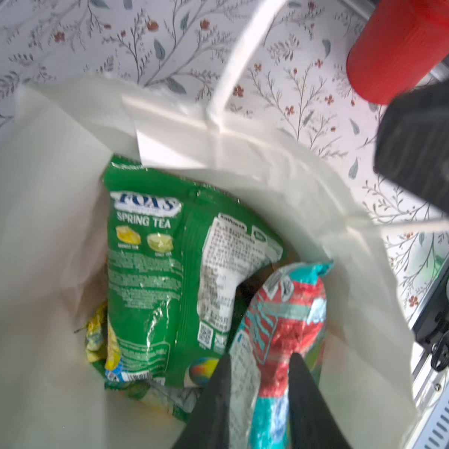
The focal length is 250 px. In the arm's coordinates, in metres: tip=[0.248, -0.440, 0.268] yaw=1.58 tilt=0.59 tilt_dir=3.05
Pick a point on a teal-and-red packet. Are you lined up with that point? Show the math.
Teal-and-red packet: pixel (283, 311)
Going straight down, the gripper lands at: (252, 340)
Error right in the image ≈ 0.014 m
Error up in the image ≈ 0.016 m
Image right, in the arm's axes = (cos(yaw), sin(yaw)) = (cos(1.58), sin(1.58)) = (-0.009, 1.000)
Image up, in the arm's axes = (-sin(yaw), cos(yaw)) = (-1.000, -0.009)
Move = error right × image right + error up × image up = 0.014 × (-0.009, 1.000) + 0.016 × (-1.000, -0.009) = (-0.016, 0.014) m
New position = tip + move = (0.248, -0.440) + (-0.016, 0.014) = (0.232, -0.426) m
Length of the move = √((-0.016)² + 0.014²) = 0.021 m
Lined up (within 0.02 m)? 0.021 ≥ 0.02, so no
